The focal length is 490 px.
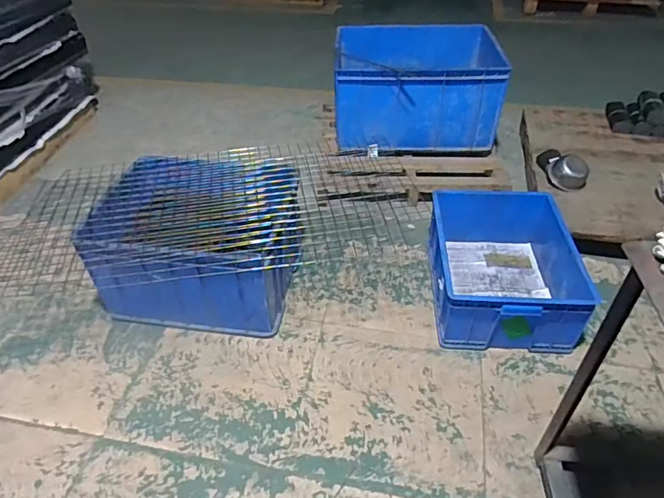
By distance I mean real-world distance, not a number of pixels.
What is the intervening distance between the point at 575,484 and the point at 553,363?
35.6 cm

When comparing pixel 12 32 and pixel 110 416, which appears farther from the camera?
pixel 12 32

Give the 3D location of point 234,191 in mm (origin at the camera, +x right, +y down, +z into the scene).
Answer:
(-309, -182, 1539)

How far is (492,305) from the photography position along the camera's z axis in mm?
1337

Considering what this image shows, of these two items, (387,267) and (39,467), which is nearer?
(39,467)

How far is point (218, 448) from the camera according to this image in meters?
1.25

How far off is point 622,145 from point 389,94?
3.435 feet

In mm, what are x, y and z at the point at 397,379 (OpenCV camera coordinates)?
(188, 378, 1402)

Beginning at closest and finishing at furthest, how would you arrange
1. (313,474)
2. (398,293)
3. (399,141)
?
(313,474), (398,293), (399,141)

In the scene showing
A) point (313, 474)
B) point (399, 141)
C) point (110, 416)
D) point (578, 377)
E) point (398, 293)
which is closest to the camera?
point (578, 377)

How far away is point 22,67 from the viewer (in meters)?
2.15

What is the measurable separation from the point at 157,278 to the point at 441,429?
89.0 cm

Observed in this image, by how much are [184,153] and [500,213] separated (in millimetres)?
1469

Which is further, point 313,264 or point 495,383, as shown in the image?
point 313,264

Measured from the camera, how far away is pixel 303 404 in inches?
52.85

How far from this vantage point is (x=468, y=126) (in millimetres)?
2046

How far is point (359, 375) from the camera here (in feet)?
4.65

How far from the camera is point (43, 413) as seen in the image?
133.3cm

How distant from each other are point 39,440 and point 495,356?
128.2cm

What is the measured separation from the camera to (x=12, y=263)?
175.1 cm

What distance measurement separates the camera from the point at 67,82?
2468mm

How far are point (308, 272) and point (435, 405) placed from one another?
0.65m

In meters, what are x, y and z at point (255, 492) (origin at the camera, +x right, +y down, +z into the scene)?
(-0.184, 0.587, 1.170)
